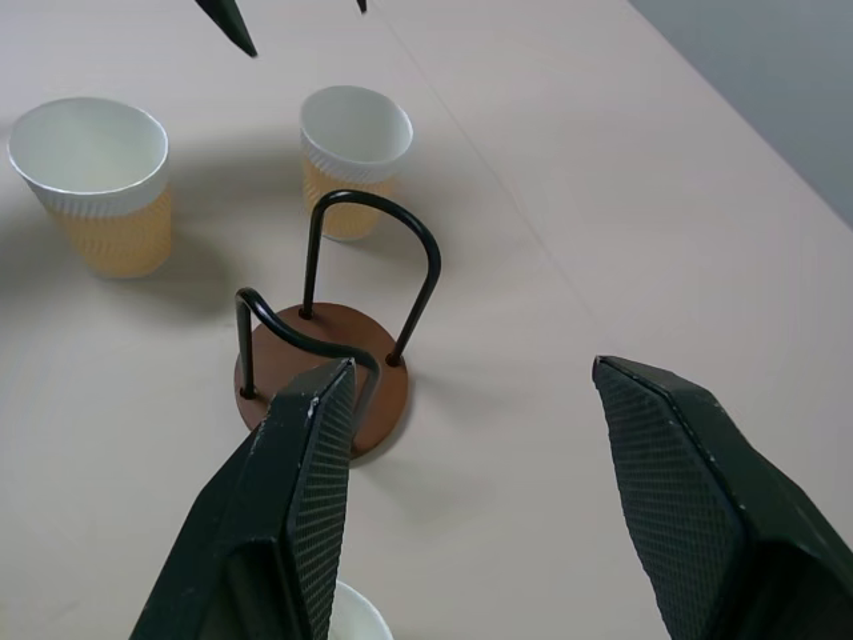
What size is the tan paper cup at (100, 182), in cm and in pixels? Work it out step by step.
Real size ≈ 7.4 cm
Endpoints: (54, 218), (166, 134)
Size in pixels = √((166 − 54)² + (218 − 134)²) = 140 px
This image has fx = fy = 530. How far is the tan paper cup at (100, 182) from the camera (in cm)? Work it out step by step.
Distance = focal length × real size ÷ size in pixels = 530 × 7.4 ÷ 140 = 28.0 cm
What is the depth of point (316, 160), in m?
0.327
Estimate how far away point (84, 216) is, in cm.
27.7
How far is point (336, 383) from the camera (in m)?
0.085
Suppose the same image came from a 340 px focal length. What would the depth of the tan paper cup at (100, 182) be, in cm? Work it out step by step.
Distance = focal length × real size ÷ size in pixels = 340 × 7.4 ÷ 140 = 18.0 cm
